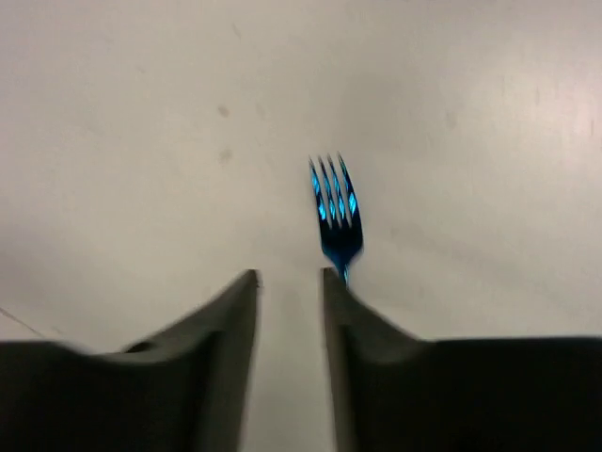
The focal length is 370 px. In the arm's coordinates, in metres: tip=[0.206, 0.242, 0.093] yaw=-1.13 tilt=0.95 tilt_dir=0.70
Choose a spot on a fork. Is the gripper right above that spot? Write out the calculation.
Fork: at (333, 217)
Spot straight below the gripper: (333, 266)
Gap right in the picture ≈ 0.002 m
Gap up in the picture ≈ 0.028 m
Picture right, in the arm's axes = (cos(yaw), sin(yaw)) = (cos(-1.13), sin(-1.13)) = (0.427, -0.904)
Picture up, in the arm's axes = (-sin(yaw), cos(yaw)) = (0.904, 0.427)
Move = gap right * picture right + gap up * picture up = 0.002 * (0.427, -0.904) + 0.028 * (0.904, 0.427) = (0.026, 0.010) m
Goal = tip + move = (0.206, 0.242) + (0.026, 0.010) = (0.232, 0.252) m
Length of the move = sqrt(0.026^2 + 0.010^2) = 0.028 m
Lined up (within 0.02 m)? 0.028 >= 0.02, so no
